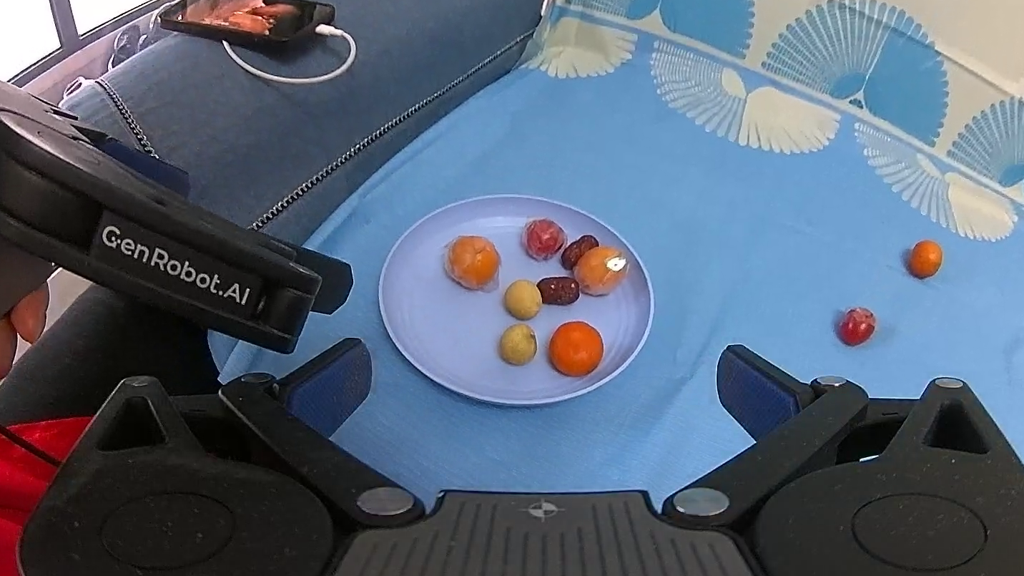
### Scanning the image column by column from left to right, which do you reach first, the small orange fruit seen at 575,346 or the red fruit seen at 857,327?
the small orange fruit

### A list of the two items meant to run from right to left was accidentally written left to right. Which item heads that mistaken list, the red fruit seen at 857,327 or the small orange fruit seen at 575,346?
the small orange fruit

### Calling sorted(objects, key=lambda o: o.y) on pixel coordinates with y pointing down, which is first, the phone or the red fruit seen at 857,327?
the phone

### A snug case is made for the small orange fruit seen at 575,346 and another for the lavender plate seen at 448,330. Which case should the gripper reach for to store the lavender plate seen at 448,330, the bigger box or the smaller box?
the bigger box

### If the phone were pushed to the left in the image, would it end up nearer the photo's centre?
no

